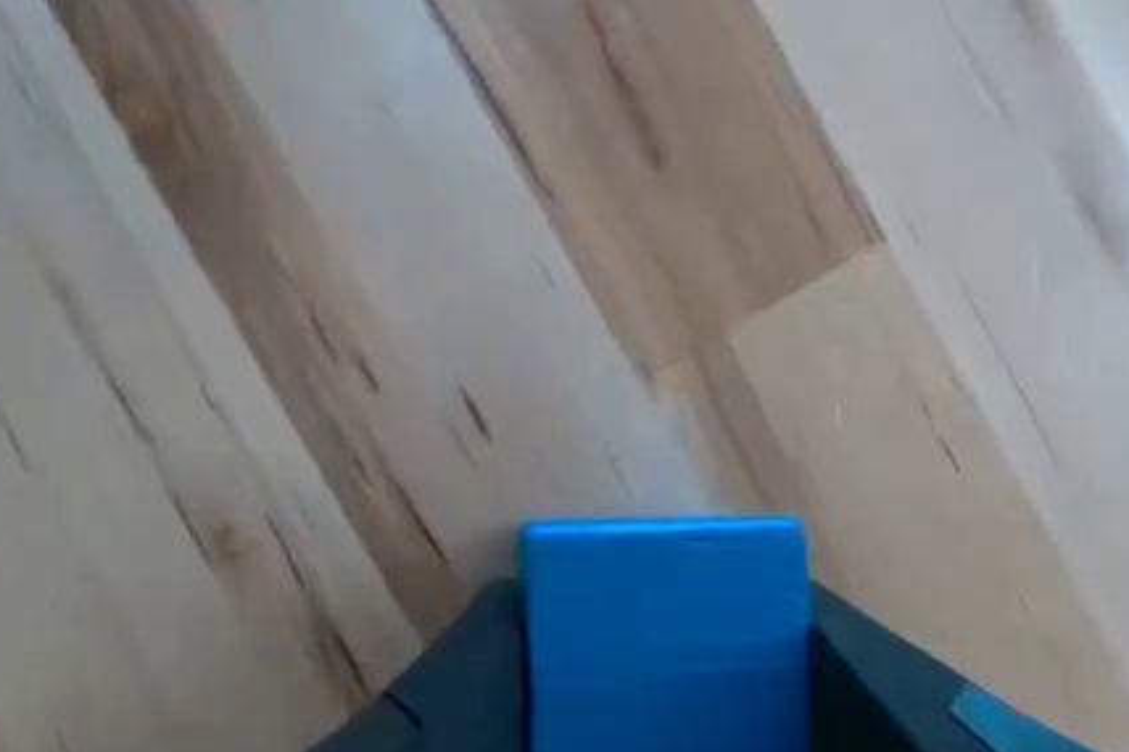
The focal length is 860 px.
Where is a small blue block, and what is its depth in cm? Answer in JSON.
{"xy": [666, 595], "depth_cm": 9.1}
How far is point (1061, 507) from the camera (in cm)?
13.1
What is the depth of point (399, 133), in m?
0.119
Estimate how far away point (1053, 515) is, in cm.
13.1
